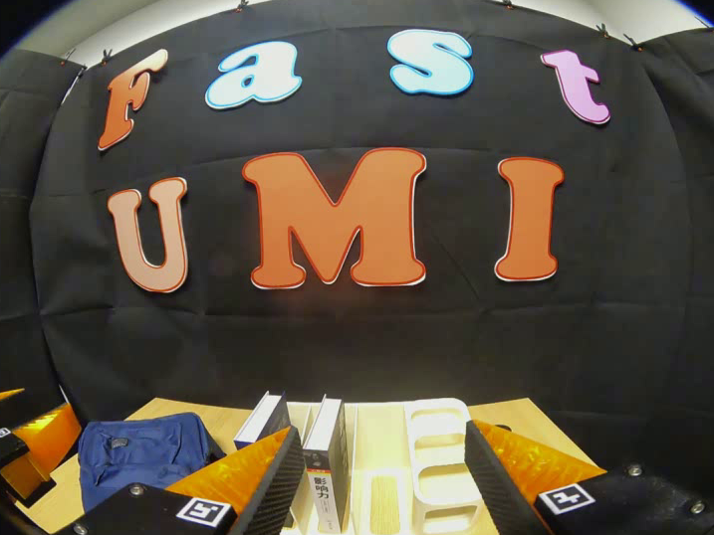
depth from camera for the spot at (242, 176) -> 615 mm.
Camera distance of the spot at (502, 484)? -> 77 mm.
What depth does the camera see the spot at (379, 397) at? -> 739 mm.
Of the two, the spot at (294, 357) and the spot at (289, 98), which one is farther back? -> The spot at (294, 357).
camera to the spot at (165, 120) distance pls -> 593 mm.
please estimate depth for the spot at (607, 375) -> 661 mm.
